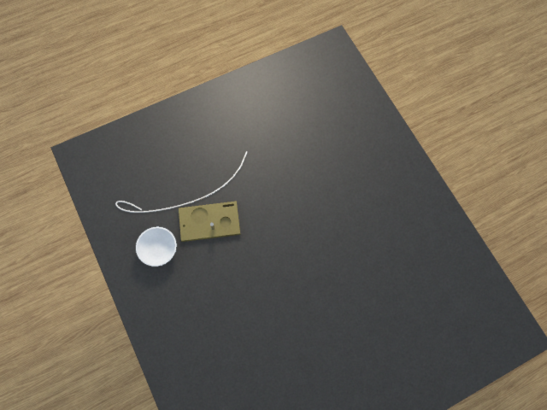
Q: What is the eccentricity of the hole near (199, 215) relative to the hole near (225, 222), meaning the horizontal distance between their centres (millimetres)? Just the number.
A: 65
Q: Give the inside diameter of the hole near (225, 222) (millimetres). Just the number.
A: 27
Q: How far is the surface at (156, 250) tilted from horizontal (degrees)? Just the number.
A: 0
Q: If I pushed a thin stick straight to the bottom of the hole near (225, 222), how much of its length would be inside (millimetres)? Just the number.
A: 7
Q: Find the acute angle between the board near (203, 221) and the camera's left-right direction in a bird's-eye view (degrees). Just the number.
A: 8
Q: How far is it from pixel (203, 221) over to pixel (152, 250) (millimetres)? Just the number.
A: 139
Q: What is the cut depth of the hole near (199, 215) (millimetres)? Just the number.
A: 5
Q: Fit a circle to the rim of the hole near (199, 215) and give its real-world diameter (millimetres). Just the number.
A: 41
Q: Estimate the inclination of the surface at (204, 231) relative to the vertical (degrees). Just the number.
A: 90
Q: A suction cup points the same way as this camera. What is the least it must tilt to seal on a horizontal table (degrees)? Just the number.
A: 18
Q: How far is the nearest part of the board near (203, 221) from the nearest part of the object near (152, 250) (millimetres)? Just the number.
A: 15
